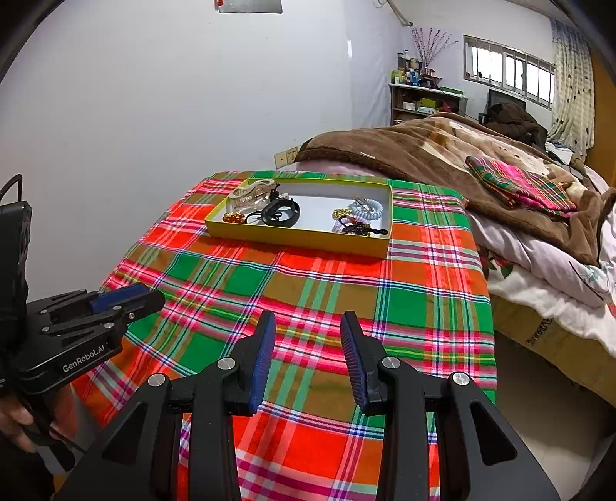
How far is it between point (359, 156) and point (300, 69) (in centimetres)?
100.3

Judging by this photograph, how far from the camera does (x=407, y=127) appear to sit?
27.90 inches

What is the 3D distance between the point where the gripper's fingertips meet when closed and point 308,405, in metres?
0.10

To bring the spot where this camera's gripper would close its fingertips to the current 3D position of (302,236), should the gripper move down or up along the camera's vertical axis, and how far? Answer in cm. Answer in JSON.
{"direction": "up", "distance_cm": 6.5}

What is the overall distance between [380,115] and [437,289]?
2.15m

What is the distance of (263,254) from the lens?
0.32m

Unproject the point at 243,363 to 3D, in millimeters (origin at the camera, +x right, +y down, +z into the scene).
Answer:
(-23, 39, 80)

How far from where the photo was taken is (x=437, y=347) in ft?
0.64

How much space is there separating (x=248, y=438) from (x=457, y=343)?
21.5cm

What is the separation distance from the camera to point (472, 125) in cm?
115.2

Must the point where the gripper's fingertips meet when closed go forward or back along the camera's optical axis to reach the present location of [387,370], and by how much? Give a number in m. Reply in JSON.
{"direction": "back", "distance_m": 0.056}

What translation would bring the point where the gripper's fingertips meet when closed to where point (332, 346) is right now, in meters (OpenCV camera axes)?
(0.024, 0.048, 0.086)

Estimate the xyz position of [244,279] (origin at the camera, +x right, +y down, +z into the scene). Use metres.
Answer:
(-0.078, 0.026, 0.290)

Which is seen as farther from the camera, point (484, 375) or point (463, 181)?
point (463, 181)

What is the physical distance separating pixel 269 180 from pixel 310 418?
15.24 inches

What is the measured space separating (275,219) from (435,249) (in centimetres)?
24.6

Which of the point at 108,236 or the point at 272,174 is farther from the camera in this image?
the point at 108,236

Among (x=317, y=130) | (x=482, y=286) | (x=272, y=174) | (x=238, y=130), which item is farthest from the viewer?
(x=317, y=130)

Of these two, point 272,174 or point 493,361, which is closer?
point 493,361

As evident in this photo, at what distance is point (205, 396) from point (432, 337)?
217 mm

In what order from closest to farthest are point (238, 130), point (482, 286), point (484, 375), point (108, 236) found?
point (484, 375) → point (482, 286) → point (108, 236) → point (238, 130)

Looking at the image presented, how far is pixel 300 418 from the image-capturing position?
0.543 ft

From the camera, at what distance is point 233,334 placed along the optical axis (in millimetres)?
231

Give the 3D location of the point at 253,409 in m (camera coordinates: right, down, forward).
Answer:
(-0.018, 0.050, 0.066)

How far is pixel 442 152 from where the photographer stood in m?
0.63

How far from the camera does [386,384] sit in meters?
0.07

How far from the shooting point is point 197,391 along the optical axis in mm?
62
